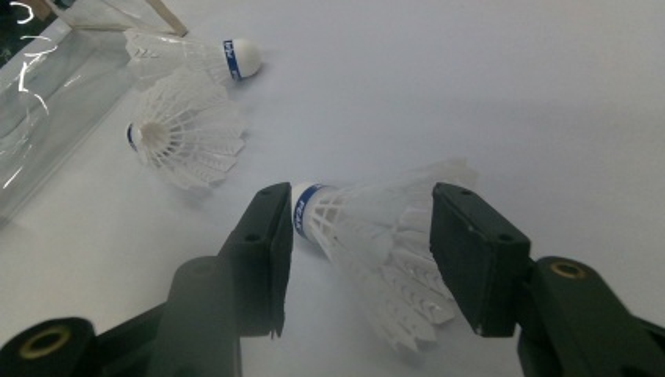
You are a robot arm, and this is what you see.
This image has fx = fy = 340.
Tell me if pixel (240,113) is farther away than pixel (530,278).
A. No
B. Yes
Answer: B
Order pixel (527,76) and pixel (279,253) by distance to the camera: which is closest?
A. pixel (527,76)
B. pixel (279,253)
Answer: B
What distance separates pixel (279,253) from pixel (527,76)?
A. 16.6 cm
B. 9.4 cm
Answer: A
